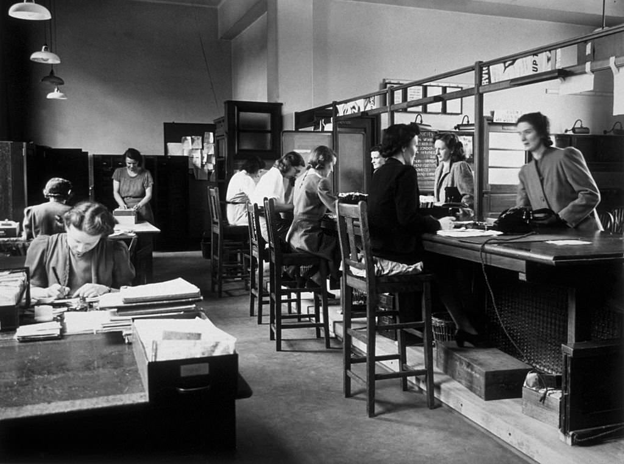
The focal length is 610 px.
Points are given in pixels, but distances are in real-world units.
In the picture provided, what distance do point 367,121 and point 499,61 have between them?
3.68 m

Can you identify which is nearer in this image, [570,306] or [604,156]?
[570,306]

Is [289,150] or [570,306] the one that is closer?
[570,306]

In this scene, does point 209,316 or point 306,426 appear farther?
point 209,316

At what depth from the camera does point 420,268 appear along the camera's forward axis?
135 inches

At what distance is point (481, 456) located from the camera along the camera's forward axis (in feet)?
9.17

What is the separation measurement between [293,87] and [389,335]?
201 inches

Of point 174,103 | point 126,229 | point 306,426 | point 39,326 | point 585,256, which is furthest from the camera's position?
point 174,103

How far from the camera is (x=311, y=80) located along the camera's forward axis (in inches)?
342

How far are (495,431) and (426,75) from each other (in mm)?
7211

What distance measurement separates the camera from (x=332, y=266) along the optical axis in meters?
4.86

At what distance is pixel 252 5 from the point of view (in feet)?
30.8

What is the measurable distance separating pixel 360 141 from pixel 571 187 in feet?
13.6

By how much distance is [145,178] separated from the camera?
8.36 metres

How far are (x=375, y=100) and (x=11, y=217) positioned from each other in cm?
513

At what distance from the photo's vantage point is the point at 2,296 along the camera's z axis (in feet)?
7.27

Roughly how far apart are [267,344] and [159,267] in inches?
178

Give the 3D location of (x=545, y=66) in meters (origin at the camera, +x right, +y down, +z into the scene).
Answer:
(3.61, -2.56, 9.48)

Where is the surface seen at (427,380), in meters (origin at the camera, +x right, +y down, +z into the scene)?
(0.64, 0.82, 3.39)

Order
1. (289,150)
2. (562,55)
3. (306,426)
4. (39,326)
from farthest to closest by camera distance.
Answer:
(562,55) > (289,150) > (306,426) > (39,326)

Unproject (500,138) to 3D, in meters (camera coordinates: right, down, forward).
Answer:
(2.83, -1.40, 9.20)

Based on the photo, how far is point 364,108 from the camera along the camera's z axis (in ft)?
26.2

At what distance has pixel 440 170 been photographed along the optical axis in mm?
6348
